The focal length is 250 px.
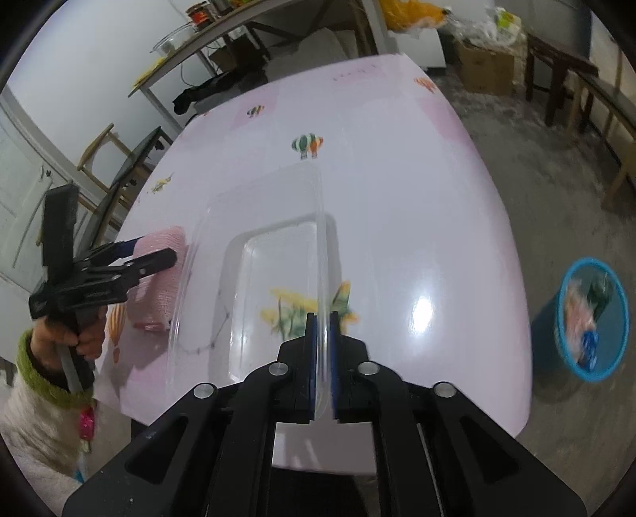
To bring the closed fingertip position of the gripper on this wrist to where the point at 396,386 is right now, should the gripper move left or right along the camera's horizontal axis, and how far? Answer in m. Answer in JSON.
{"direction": "right", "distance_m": 0.022}

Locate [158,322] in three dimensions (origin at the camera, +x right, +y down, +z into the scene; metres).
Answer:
(-0.155, 0.056, 0.185)

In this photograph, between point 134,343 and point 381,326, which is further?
point 134,343

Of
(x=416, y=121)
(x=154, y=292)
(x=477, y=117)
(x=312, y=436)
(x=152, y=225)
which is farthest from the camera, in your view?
(x=477, y=117)

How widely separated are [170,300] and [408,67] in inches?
18.74

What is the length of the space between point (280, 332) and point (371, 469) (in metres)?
0.111

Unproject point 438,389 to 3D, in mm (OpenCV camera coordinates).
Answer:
(37, 41, 65)

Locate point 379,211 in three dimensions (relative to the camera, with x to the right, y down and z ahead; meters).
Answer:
(0.043, -0.039, 0.183)

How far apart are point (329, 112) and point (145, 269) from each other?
0.931ft

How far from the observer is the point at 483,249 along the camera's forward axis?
14.5cm

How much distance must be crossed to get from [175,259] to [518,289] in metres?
0.296

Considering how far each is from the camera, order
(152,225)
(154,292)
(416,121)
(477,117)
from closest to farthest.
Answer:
(154,292) → (416,121) → (152,225) → (477,117)

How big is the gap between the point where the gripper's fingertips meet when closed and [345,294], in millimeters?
37

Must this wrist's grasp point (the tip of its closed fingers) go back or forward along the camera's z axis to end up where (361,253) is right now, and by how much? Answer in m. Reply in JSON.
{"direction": "forward", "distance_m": 0.042}

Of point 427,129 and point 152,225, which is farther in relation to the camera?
point 152,225

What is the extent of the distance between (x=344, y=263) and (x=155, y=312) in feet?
0.586

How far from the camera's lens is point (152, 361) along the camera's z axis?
0.189 meters

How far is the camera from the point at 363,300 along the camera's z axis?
0.508ft

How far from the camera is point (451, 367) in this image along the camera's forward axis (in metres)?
0.118

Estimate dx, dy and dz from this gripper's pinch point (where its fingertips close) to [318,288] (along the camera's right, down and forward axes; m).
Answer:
(-0.005, -0.019, 0.036)

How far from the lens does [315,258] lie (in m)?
0.180

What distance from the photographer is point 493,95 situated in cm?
84.0

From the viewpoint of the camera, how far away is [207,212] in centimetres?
26.0

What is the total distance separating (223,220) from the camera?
0.239 m

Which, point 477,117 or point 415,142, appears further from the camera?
point 477,117

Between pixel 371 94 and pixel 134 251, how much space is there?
0.356 meters

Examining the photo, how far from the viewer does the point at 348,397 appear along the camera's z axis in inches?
2.75
